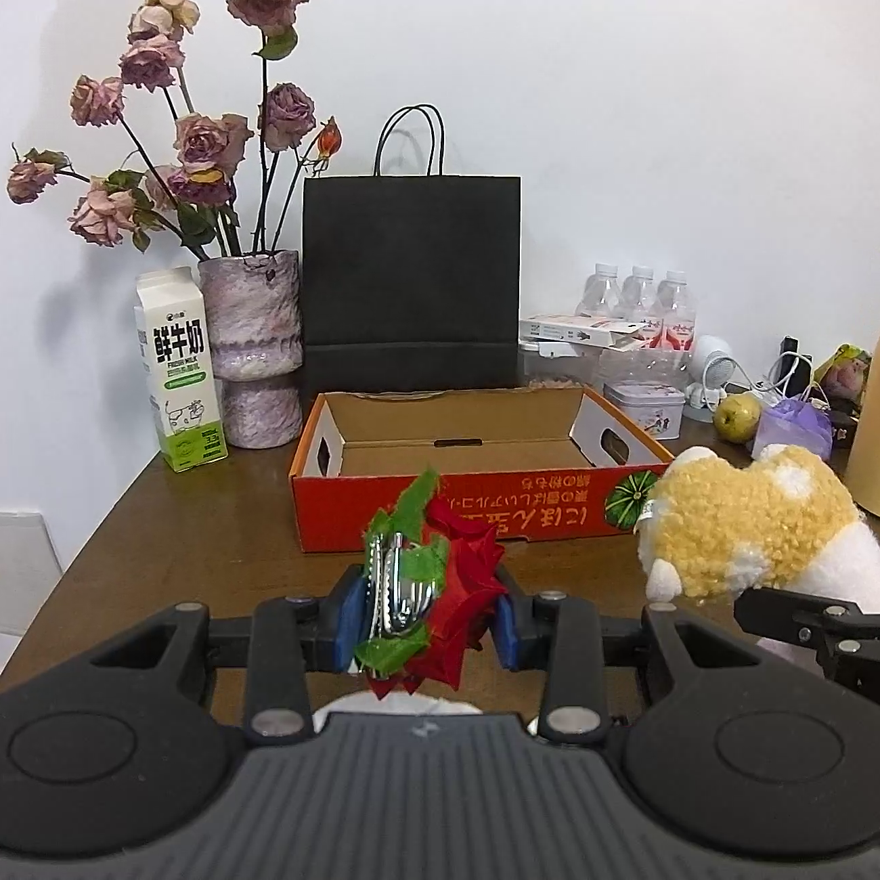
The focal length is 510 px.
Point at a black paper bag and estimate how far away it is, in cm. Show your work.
Position in the image: (410, 285)
Edge pixels: (300, 291), (519, 290)
Apparent size = sqrt((519 - 300)^2 + (291 - 290)^2) = 219 px
Real size: about 25.3 cm
Depth = focal length * real size / apparent size = 510 * 25.3 / 219 = 58.9 cm
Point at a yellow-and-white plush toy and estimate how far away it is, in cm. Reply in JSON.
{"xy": [749, 529], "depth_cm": 14.7}
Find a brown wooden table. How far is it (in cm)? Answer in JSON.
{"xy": [173, 542], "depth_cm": 41.8}
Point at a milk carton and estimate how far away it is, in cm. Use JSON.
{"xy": [180, 366], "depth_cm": 51.6}
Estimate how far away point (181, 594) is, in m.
0.35
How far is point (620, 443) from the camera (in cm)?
50.8
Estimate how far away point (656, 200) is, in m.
0.64
